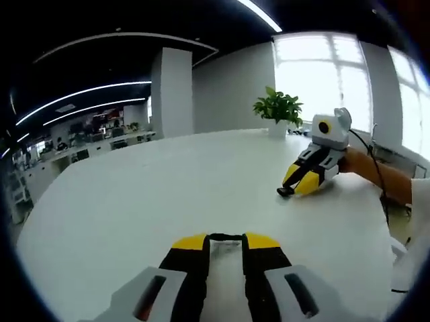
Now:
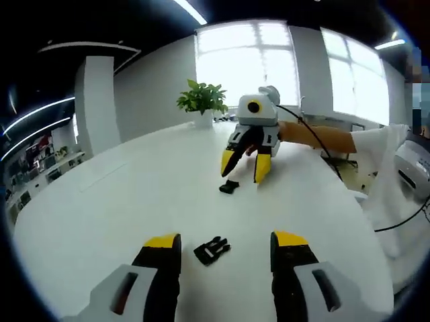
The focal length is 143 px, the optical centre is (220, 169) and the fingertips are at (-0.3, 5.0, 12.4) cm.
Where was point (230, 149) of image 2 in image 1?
[297, 164]
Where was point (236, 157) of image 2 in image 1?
[300, 173]
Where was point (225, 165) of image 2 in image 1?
[288, 177]
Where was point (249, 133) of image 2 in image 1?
[318, 152]
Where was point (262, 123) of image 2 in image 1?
[330, 144]
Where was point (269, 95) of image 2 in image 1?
[340, 118]
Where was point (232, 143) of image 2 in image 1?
[301, 159]
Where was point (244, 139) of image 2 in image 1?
[312, 157]
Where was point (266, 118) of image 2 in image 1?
[334, 140]
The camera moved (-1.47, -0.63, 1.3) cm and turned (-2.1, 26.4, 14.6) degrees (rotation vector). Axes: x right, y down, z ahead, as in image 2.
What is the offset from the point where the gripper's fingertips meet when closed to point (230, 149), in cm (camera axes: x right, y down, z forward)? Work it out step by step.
Same point in image 1: (297, 164)
Lens distortion: too large to triangulate
Estimated depth ≈ 24.1 cm
Right of the camera ≈ 1.7 cm
Down from the camera ≈ -3.2 cm
Offset = (right, down, depth) - fingertips = (1.7, -3.2, 24.1) - (-0.3, 5.0, 12.4) = (2.0, -8.2, 11.7) cm
Would closing now pinch that exact spot? no
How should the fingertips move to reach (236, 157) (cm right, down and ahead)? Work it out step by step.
Same point in image 1: (300, 173)
Lens distortion: too large to triangulate
Estimated depth ≈ 24.5 cm
Right of the camera ≈ 2.6 cm
Down from the camera ≈ -1.9 cm
Offset = (right, down, depth) - fingertips = (2.6, -1.9, 24.5) - (-0.3, 5.0, 12.4) = (2.9, -6.9, 12.1) cm
Would closing now pinch that exact spot? no
